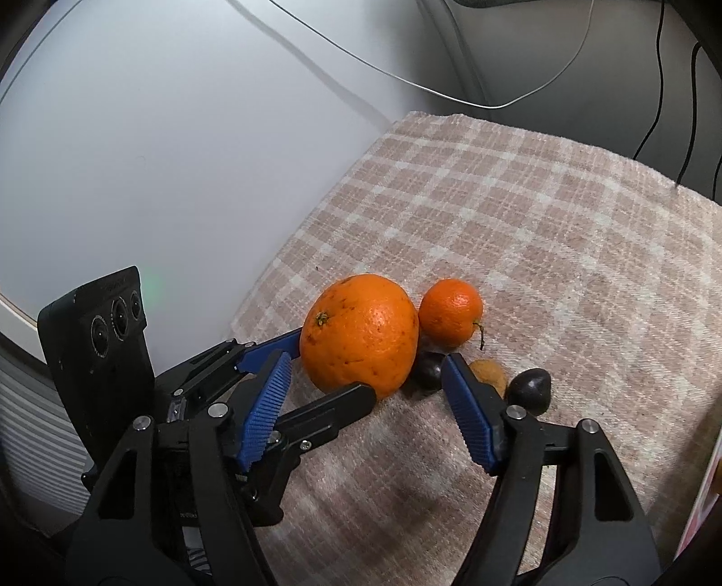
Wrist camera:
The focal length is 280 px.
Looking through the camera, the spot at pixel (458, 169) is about 223mm away.
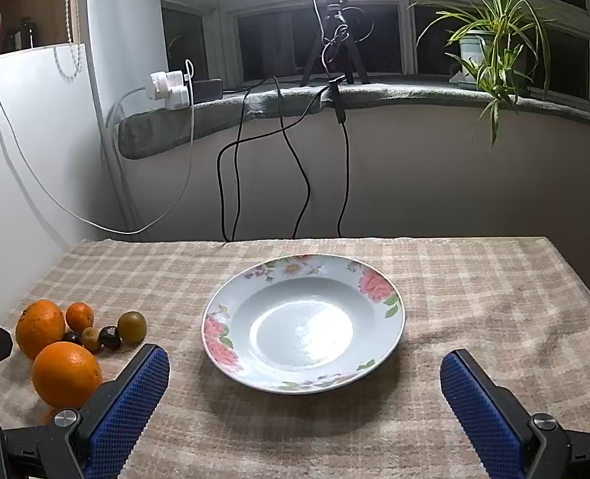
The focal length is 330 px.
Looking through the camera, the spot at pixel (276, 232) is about 627mm away.
